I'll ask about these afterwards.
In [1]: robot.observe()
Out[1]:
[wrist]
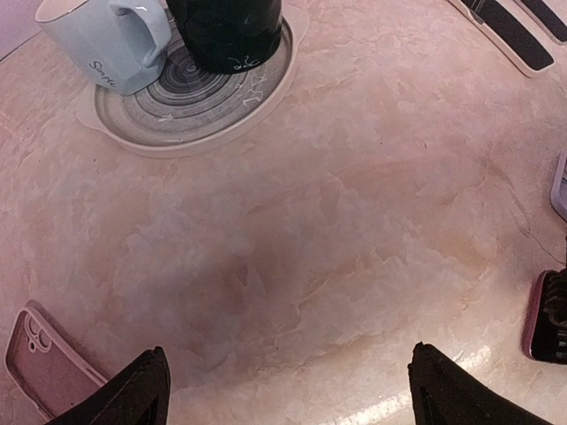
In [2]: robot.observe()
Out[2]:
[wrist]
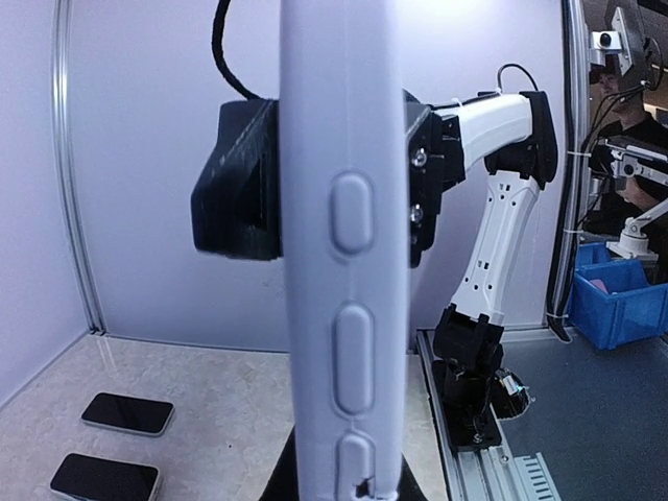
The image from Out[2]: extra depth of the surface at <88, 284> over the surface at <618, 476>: 41.9cm
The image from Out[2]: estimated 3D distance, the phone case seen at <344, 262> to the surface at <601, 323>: 70.8cm
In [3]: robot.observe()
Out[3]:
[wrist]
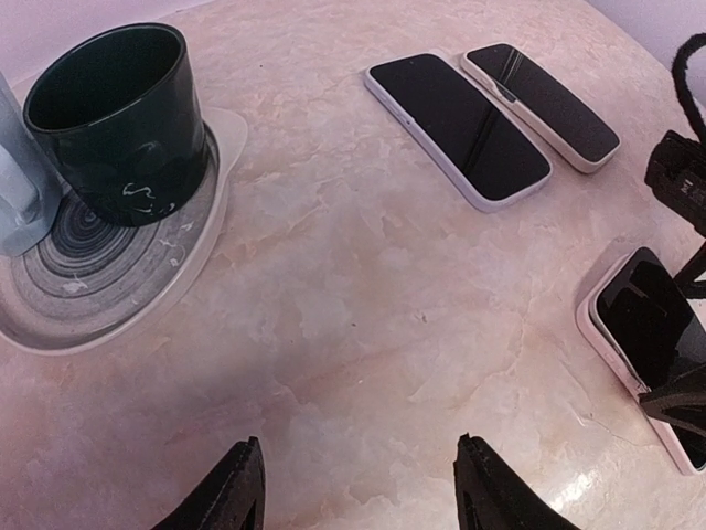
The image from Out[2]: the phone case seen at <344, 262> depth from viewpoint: 4.6cm
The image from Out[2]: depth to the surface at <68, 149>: 63.2cm
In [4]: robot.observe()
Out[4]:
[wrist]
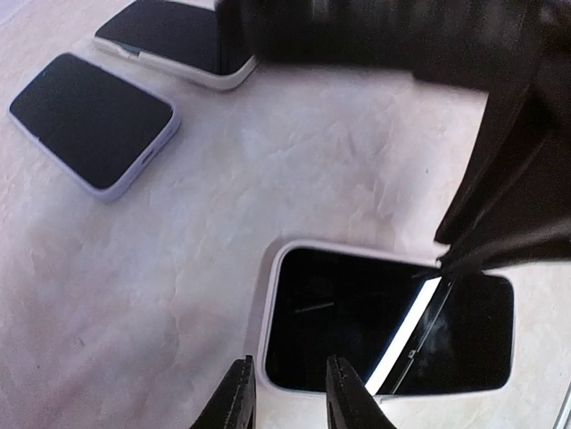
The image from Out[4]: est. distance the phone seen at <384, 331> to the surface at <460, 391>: 6.4cm
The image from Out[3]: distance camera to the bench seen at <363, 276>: 21.0cm
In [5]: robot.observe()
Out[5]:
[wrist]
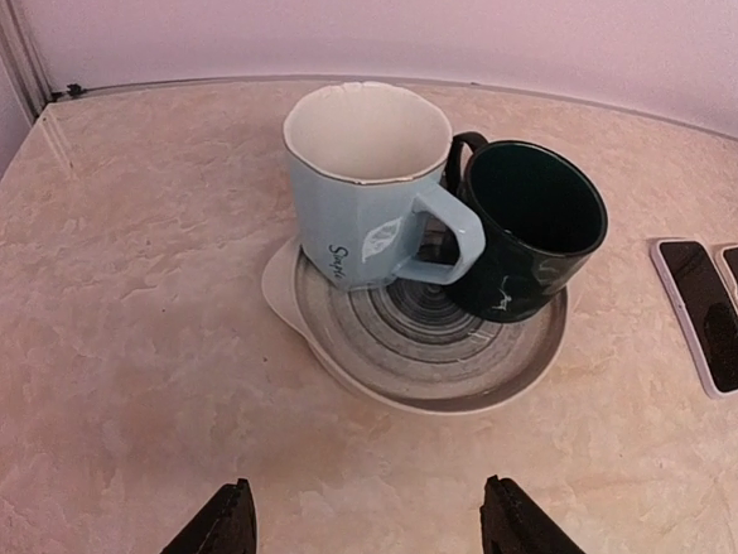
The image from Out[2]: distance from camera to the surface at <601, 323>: 54.4cm
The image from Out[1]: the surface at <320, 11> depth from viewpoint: 27.9cm
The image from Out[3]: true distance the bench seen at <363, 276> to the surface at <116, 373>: 14.5cm
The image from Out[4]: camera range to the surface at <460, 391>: 14.0cm
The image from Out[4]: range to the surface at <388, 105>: 21.0cm
